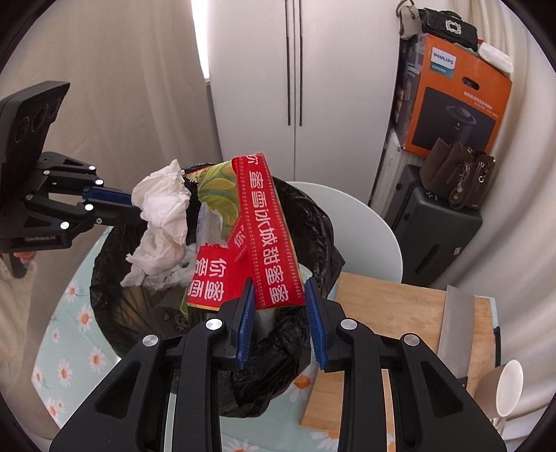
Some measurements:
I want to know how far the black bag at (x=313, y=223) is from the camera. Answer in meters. 0.196
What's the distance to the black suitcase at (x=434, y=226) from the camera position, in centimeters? 66.0
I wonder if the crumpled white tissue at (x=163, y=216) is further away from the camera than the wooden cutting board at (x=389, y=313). no
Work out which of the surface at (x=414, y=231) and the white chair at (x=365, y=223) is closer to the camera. white chair at (x=365, y=223)
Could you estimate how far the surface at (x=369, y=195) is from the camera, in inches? 49.4
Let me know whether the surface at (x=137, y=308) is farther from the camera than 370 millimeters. no
